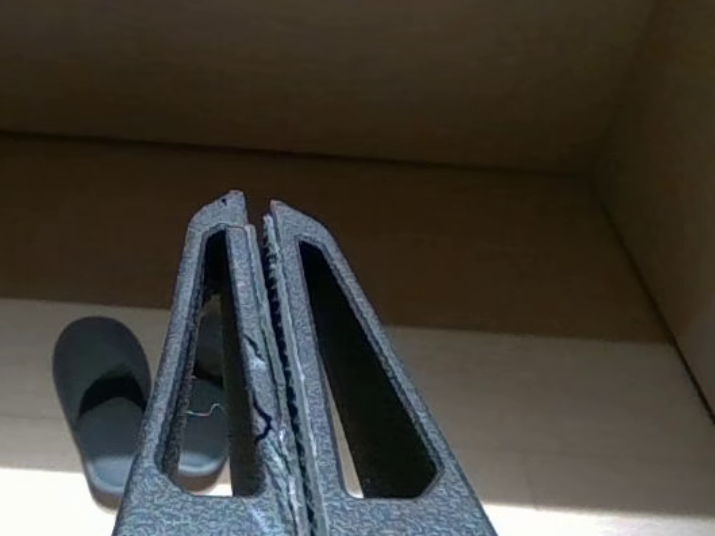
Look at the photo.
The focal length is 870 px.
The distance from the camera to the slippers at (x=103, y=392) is 928 mm.
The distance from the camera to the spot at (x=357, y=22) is 1268 mm.
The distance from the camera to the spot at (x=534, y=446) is 1030 mm.
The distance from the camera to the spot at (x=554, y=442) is 1043 mm.
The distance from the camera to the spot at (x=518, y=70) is 1346 mm.
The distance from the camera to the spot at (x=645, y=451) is 1054 mm.
